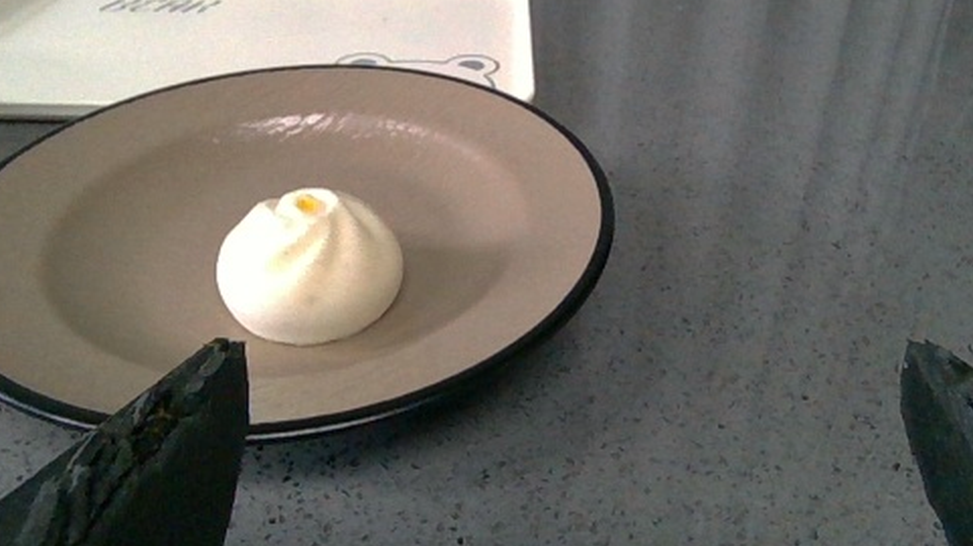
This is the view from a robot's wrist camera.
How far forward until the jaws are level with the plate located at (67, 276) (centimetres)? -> 13.8cm
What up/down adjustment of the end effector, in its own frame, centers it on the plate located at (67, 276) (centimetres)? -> down 9.0cm
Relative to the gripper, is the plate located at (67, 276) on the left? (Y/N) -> Y
